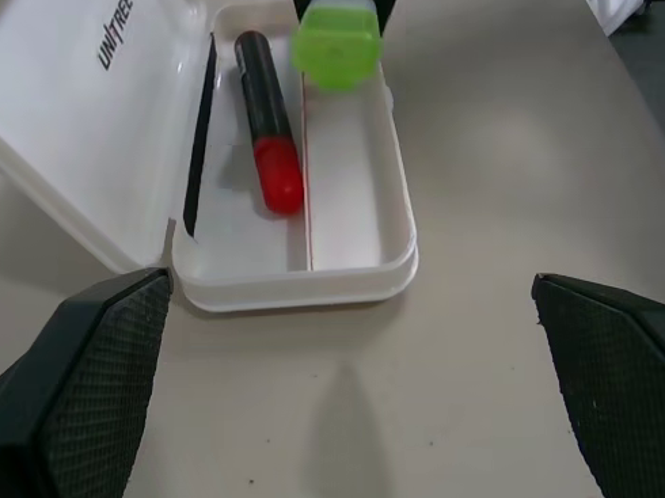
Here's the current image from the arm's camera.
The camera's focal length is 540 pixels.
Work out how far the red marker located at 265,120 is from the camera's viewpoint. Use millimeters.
226
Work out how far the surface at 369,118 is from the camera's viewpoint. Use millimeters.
242
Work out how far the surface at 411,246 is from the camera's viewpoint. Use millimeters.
176
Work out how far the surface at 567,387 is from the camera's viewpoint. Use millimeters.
92
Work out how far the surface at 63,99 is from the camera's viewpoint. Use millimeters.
157
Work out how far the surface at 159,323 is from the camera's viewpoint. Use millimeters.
96
